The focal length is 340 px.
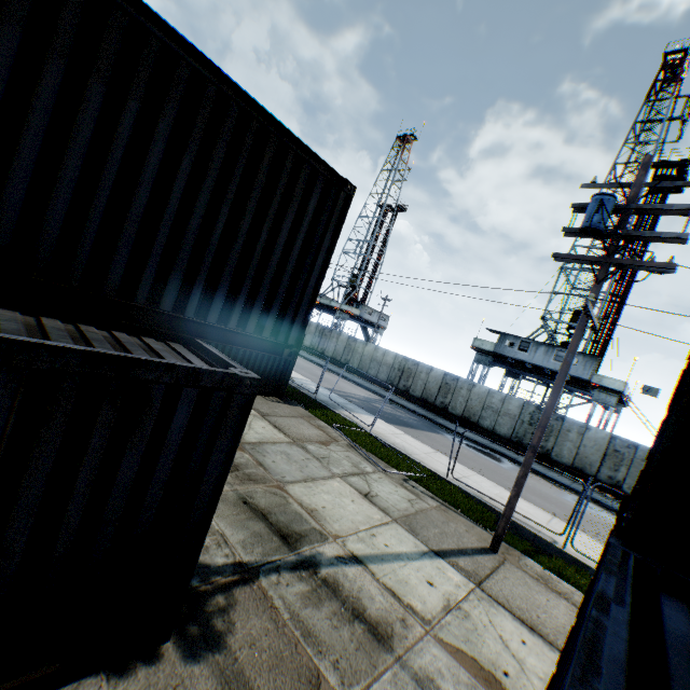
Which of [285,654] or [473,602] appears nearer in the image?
[285,654]

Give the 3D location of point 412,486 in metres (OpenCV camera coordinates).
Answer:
(2.05, 4.32, 10.51)

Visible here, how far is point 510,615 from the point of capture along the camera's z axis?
618 cm

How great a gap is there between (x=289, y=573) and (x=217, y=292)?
432cm

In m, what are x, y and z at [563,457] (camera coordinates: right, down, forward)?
(13.61, 7.02, 21.50)

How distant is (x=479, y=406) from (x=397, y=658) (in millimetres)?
22784

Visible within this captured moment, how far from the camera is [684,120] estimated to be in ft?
99.7

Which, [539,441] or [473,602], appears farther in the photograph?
[539,441]

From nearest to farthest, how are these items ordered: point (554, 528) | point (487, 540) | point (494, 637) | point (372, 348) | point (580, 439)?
point (494, 637) → point (487, 540) → point (554, 528) → point (580, 439) → point (372, 348)

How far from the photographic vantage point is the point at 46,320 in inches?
128

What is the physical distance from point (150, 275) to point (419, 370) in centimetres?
2665

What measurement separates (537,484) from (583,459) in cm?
593

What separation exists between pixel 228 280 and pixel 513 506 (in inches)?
320

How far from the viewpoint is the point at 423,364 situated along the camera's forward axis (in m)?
28.9

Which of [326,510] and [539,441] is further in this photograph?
[539,441]

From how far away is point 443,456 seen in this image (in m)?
15.3

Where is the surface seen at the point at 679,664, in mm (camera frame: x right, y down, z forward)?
(1476, 1410, 1521)

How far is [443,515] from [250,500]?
5367 mm

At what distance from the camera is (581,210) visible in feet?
28.6

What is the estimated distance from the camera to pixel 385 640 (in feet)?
15.4

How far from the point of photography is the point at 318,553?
596 cm

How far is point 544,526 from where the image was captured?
35.1ft

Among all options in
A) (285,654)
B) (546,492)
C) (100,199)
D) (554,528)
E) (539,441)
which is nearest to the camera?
(100,199)
